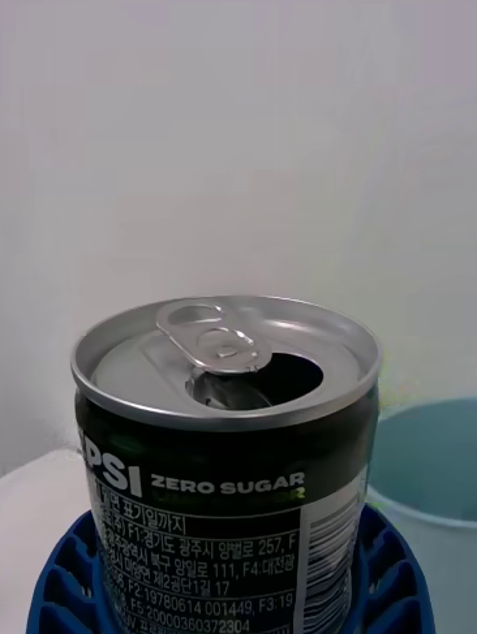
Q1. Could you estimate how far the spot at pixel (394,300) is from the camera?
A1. Roughly 18.3 in from the viewpoint.

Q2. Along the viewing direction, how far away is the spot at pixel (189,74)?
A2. Approximately 21.1 in.

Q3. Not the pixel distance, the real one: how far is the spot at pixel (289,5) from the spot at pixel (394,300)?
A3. They're about 10.6 in apart.

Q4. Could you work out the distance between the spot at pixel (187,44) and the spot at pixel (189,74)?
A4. About 1.1 in, straight-line.

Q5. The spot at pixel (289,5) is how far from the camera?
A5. Roughly 17.6 in from the viewpoint.

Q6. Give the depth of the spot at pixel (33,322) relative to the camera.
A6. The depth is 37.4 in.

